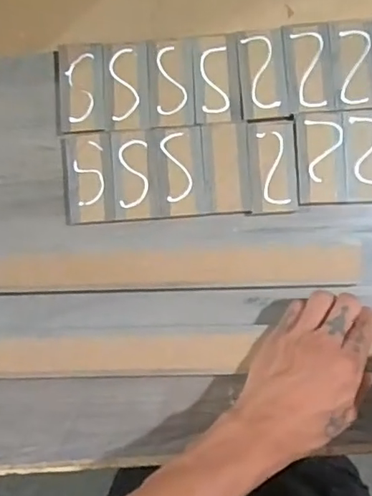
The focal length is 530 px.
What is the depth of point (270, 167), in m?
0.466
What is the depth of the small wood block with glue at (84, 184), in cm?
47.7
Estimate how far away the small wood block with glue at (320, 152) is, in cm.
46.6
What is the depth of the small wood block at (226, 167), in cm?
46.9
